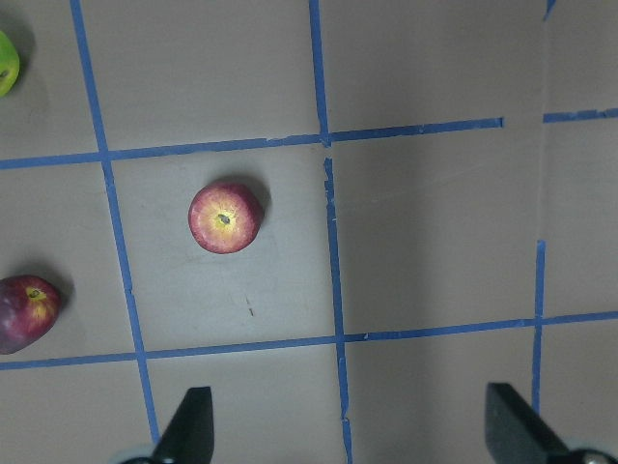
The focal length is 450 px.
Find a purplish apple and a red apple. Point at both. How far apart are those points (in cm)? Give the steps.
Purplish apple: at (25, 312), depth ≈ 47.2 cm
Red apple: at (225, 217), depth ≈ 45.6 cm
Offset in the image plane ≈ 23.6 cm
Depth offset = 47.2 − 45.6 = 1.6 cm
Total distance = √(offset in the image plane² + depth offset²) = √(23.6² + 1.6²) = 23.7 cm
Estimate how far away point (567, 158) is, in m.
0.499
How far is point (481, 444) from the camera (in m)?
0.604
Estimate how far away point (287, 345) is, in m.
0.564
